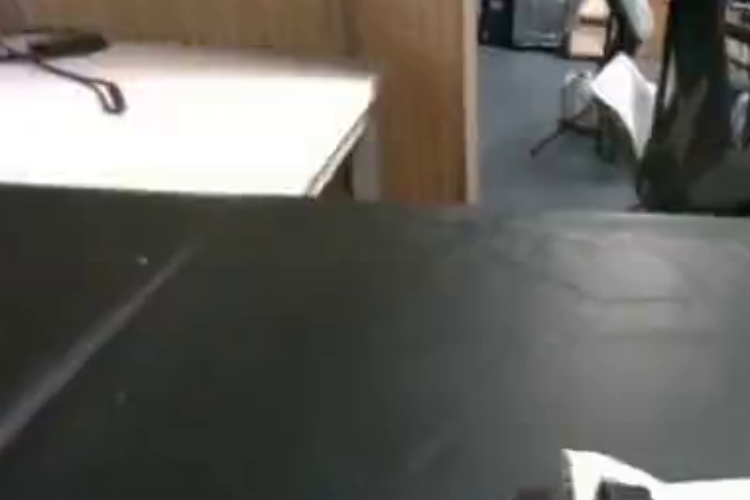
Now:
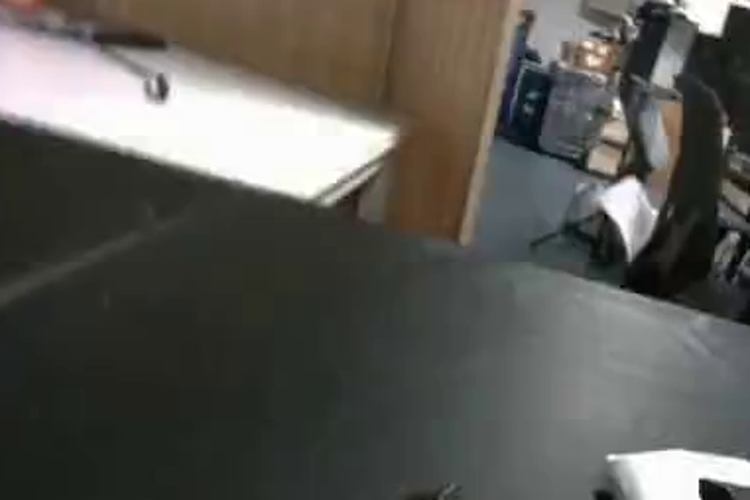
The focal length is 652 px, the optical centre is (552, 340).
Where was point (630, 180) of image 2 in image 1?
[620, 57]
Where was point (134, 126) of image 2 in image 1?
[101, 151]
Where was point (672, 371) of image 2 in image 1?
[745, 301]
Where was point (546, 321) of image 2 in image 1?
[594, 276]
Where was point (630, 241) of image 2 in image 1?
[634, 127]
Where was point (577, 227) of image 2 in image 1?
[575, 122]
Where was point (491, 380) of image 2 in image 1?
[557, 370]
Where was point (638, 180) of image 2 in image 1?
[629, 56]
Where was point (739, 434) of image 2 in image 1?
out of view
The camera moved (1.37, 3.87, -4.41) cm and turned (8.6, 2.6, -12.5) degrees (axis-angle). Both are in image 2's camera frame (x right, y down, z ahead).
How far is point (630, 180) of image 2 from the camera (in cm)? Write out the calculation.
Same point in image 1: (620, 57)
Lens distortion: small
Without the rotation = (620, 57) rotated by (-8.6, -2.6, 12.5) degrees = (634, 184)
Disparity in x = 634 − 630 = 4 px, too small to triangulate
Depth by eye ≈ 356.6 cm
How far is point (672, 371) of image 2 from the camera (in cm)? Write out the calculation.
Same point in image 1: (745, 301)
Lens distortion: small
Without the rotation = (745, 301) rotated by (-8.6, -2.6, 12.5) degrees = (708, 438)
Disparity in y = 438 − 371 = 67 px
Pixels from centre = 438 − 340 = 98 px
Depth = (focal length × move down − pixels from centre × move ahead) ÷ disparity = (652 × 3.87 − 98 × (-4.41)) ÷ 67 = (2523.24 − (-432.18)) ÷ 67 = 2955.42 ÷ 67 = 44.1 cm
